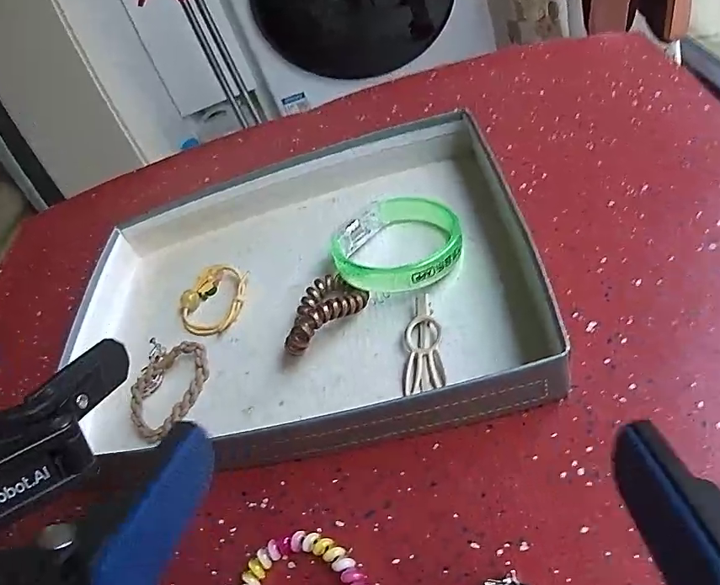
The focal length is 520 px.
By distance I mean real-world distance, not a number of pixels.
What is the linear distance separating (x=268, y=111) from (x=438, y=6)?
1.717ft

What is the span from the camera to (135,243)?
1.297 feet

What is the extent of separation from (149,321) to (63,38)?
2.854 ft

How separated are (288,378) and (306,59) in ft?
3.714

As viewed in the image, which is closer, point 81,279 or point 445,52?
point 81,279

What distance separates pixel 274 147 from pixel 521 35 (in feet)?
3.443

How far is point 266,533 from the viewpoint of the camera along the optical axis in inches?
8.62

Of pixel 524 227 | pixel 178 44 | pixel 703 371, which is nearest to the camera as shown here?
pixel 703 371

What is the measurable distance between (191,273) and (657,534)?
34.1 cm

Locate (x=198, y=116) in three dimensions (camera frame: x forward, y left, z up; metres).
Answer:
(1.331, 0.455, 0.480)

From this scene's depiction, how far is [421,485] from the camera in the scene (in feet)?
0.696

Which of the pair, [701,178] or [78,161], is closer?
[701,178]

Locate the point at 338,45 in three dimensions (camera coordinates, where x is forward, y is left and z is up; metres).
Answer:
(1.178, 0.064, 0.608)

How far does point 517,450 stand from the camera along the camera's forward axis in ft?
0.681

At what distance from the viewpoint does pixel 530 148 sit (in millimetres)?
339

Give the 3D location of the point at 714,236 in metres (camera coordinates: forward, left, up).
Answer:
(0.239, -0.196, 0.031)

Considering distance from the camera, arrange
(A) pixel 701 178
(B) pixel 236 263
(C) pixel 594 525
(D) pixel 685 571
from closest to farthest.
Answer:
(D) pixel 685 571 < (C) pixel 594 525 < (A) pixel 701 178 < (B) pixel 236 263

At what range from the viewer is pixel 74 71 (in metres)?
0.903

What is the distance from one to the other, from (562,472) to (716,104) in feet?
1.017

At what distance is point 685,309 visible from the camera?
220 mm

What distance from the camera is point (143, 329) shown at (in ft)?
1.118

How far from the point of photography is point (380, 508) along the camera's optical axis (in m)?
0.211

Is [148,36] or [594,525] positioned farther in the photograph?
[148,36]
